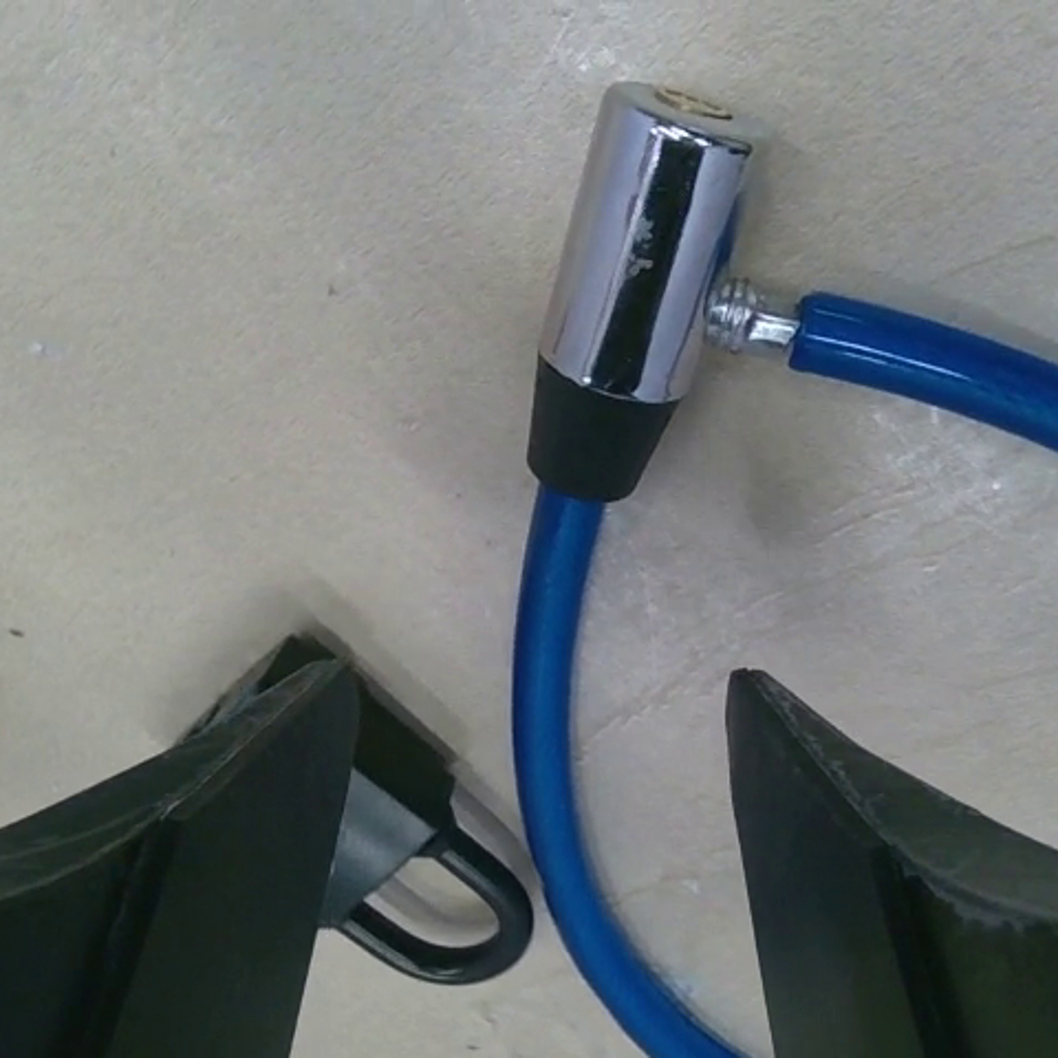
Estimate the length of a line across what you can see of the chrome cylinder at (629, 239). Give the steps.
Actual size ≈ 2.3 cm
Opposite edges: (571, 223), (724, 265)
Size in the image = √((724 − 571)² + (265 − 223)²) = 159 px
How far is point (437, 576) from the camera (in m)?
0.187
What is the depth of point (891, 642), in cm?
17.8
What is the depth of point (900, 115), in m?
0.141
